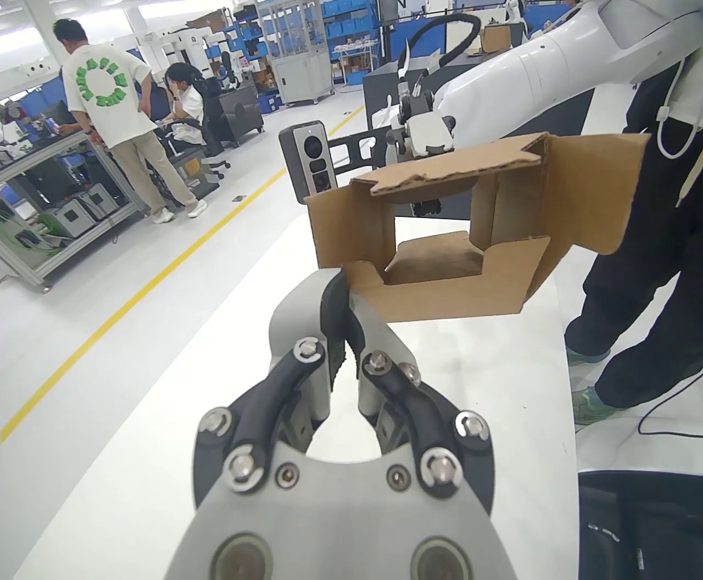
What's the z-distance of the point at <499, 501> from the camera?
approximately 252 millimetres
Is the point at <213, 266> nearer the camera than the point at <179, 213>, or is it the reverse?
the point at <213, 266>
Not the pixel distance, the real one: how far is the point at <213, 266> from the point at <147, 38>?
approximately 6137 millimetres
